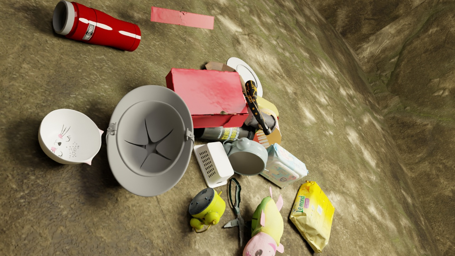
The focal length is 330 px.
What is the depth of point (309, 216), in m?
1.125
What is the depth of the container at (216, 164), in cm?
92.0
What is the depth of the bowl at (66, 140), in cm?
63.9
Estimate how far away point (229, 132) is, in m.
0.946
